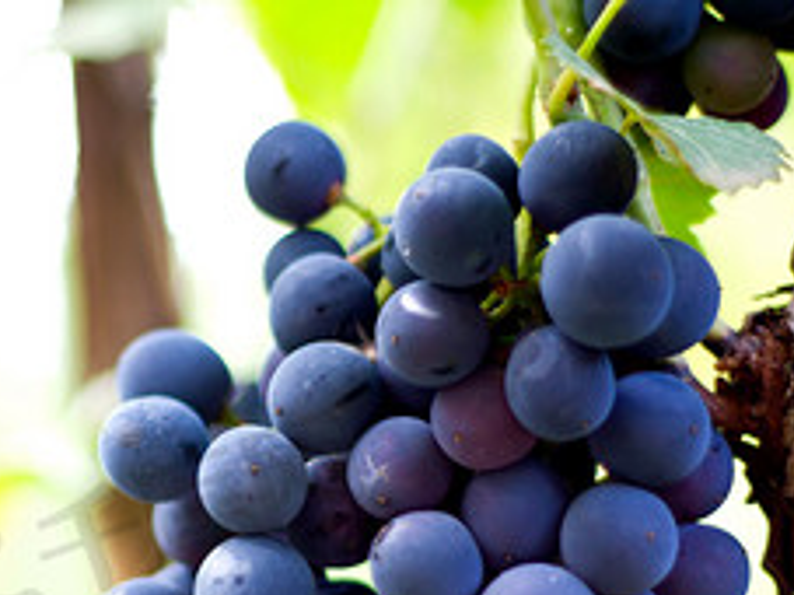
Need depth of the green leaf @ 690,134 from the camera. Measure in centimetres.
approx. 27.8 cm

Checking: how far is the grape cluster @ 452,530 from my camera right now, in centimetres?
approx. 27.1 cm

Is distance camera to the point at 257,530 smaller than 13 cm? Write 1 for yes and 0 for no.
0

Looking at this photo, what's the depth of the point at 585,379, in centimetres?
approx. 26.3 cm

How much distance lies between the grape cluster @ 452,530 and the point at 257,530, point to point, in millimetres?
approx. 25 mm

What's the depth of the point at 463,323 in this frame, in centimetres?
approx. 27.1 cm

